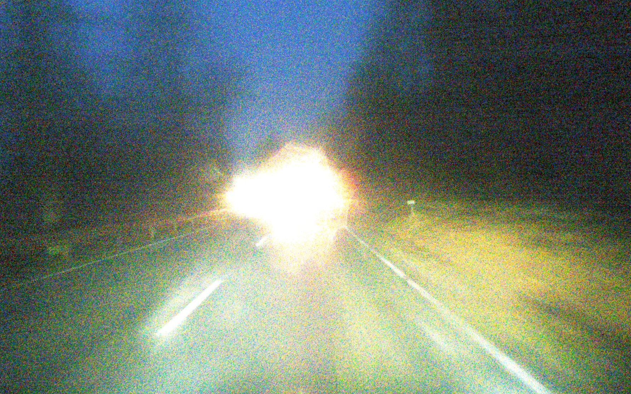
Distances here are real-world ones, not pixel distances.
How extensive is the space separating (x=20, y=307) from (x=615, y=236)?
34.0 feet

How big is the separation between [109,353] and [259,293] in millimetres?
3572

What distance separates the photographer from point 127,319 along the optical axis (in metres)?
7.41

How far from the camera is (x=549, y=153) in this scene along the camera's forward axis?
762 inches

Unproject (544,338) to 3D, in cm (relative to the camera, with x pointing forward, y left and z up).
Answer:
(571, -229, -134)

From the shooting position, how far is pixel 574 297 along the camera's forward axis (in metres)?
7.60

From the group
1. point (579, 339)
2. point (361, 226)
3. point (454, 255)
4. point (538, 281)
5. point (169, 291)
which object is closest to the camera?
point (579, 339)

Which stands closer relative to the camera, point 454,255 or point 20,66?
point 454,255

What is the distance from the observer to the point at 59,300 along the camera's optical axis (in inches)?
354

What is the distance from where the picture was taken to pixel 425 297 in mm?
9240

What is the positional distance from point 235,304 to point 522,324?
12.9 feet

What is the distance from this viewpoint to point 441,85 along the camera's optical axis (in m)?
24.0

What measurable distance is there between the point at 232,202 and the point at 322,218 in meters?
17.7

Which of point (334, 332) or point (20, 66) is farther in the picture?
point (20, 66)

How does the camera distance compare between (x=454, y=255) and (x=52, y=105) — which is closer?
(x=454, y=255)

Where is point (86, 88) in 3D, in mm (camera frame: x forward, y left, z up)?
(24123, 9549, 4342)

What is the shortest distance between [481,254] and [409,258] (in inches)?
66.5

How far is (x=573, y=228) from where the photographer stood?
13142 millimetres

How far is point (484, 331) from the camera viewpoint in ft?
22.2

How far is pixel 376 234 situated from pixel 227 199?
40.7 meters

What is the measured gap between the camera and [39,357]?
5945 mm

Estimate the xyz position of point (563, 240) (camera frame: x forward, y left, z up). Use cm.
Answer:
(1177, -511, -84)

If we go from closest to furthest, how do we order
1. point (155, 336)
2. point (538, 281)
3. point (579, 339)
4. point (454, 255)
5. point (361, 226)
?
point (579, 339)
point (155, 336)
point (538, 281)
point (454, 255)
point (361, 226)
